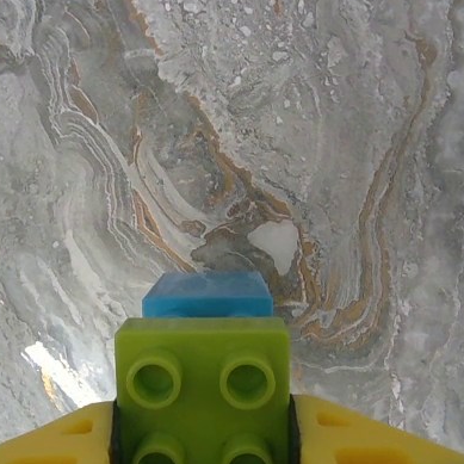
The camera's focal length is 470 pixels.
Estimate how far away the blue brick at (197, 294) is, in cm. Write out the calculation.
Physical span ≈ 3.0 cm
Edges: (147, 294), (270, 294)
Span in the image = 270 - 147 = 123 px
Distance from the camera = focal length · physical span / span in the image = 470 · 3.0 / 123 = 11.5 cm
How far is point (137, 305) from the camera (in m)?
0.191
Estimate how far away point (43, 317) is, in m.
0.194
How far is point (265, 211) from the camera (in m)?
0.185
